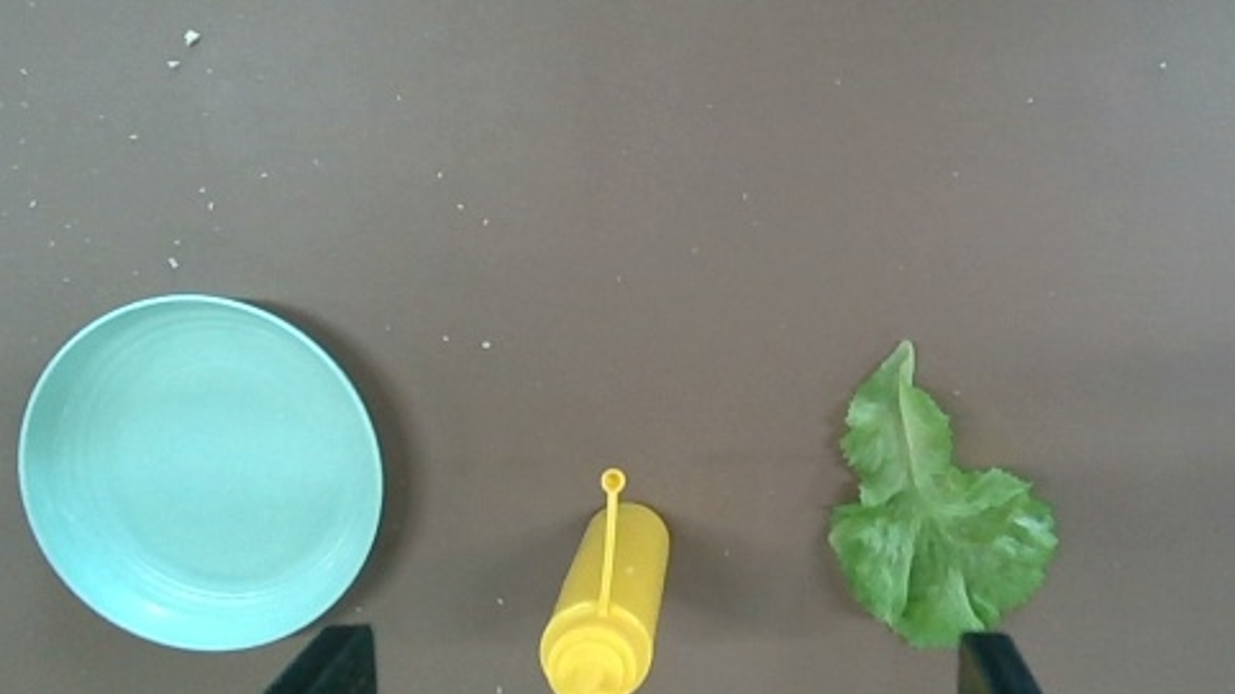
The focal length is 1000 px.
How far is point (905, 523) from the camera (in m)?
0.54
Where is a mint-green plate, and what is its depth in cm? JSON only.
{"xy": [198, 444], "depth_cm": 54.8}
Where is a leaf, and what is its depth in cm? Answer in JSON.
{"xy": [944, 546], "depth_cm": 54.8}
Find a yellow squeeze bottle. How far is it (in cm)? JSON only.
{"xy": [600, 628], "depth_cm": 41.0}
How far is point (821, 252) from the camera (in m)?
0.54
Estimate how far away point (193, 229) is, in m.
0.54
